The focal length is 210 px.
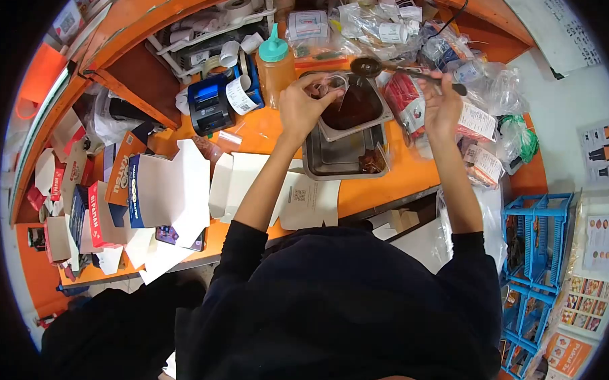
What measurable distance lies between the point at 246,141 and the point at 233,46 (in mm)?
272

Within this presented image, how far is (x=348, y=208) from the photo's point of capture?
0.49 metres

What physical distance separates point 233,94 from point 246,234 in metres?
0.35

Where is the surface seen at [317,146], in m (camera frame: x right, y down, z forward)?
(0.033, -0.113, 0.529)

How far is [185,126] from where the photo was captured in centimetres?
52.9

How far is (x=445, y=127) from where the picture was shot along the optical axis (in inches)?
10.51

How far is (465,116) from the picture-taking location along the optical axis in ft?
1.09

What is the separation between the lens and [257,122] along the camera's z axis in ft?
1.77

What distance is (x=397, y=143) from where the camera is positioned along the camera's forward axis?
1.737 ft

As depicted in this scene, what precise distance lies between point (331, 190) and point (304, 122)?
22.1 cm

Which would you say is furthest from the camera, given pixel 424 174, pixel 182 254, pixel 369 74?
pixel 424 174

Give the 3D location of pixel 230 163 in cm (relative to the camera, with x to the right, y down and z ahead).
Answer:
(-19.2, -7.1, 51.2)

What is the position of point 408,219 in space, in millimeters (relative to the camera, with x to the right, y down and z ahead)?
(543, 154, 974)

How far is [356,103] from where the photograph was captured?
482mm

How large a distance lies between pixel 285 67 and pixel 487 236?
0.76 meters

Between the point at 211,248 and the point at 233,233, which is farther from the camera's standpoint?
the point at 211,248

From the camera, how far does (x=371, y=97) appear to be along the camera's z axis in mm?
465

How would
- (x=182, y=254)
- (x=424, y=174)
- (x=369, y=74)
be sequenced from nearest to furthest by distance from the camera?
(x=369, y=74) < (x=182, y=254) < (x=424, y=174)

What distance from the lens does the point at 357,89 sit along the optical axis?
0.47 metres

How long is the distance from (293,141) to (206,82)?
1.121ft

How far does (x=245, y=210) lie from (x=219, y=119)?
301 millimetres
